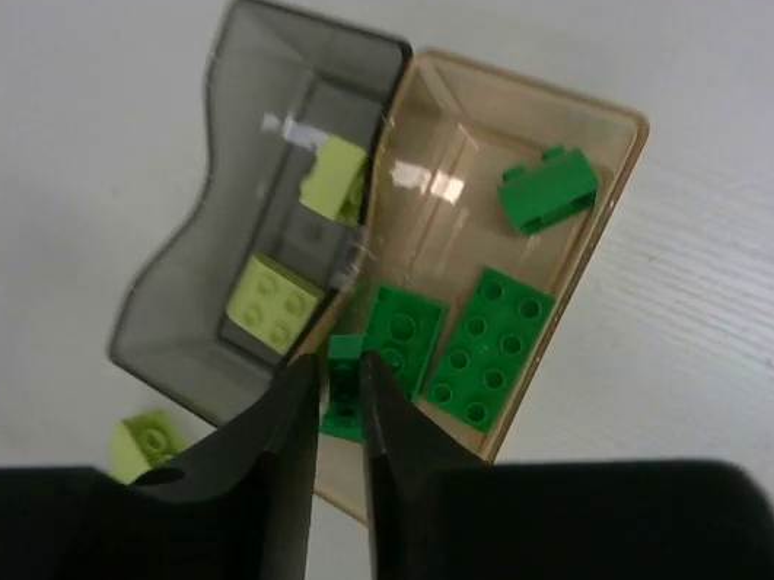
1. Starting at the dark green lego at (505, 318) and applying the offset to the pale yellow-green plastic brick at (274, 300) twice, on which side of the pale yellow-green plastic brick at (274, 300) do you land, left or right?
Left
2. From the camera's view, is the claim 'the dark green lego at (505, 318) is not right of the pale yellow-green plastic brick at (274, 300)' mistaken?
Yes
